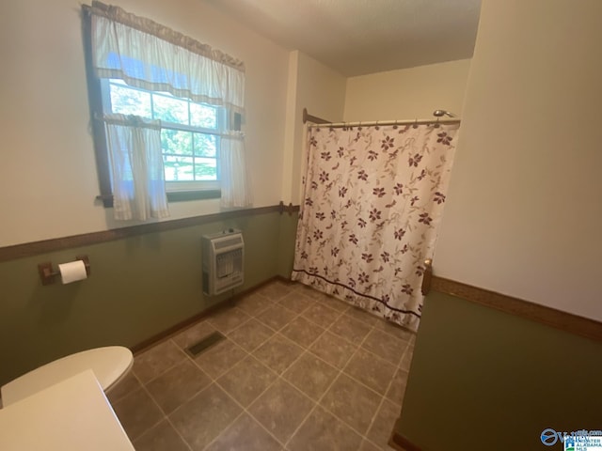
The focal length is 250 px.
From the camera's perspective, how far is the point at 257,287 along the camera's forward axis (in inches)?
103

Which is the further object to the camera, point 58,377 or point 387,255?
point 387,255

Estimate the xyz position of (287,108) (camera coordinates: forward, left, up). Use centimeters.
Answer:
(240, 13, 115)

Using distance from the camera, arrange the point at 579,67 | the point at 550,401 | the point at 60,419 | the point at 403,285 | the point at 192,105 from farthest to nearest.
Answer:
the point at 403,285 → the point at 192,105 → the point at 550,401 → the point at 579,67 → the point at 60,419

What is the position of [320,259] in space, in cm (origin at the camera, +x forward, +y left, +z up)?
(262, -21, -37)

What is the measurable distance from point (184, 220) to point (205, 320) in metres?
0.89

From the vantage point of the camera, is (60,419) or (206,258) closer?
(60,419)

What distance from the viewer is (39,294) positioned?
49.3 inches

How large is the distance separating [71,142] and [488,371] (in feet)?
7.17

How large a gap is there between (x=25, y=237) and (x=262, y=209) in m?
1.58

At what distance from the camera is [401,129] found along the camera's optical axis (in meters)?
1.94

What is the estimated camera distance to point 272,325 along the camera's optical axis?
6.79 feet

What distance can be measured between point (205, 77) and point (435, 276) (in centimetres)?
183

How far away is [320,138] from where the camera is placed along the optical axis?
241 centimetres

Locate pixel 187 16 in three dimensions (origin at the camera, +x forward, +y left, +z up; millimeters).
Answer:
(1552, 718, 1326)

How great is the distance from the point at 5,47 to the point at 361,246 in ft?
7.94

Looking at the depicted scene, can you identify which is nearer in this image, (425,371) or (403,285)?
(425,371)

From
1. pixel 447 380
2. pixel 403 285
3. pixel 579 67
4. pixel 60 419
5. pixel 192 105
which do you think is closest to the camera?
pixel 60 419

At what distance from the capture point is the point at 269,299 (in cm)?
246

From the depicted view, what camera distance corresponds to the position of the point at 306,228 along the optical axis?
2.66 meters

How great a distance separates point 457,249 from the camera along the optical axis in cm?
99

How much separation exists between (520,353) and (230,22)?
99.8 inches

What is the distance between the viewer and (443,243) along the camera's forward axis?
3.32ft
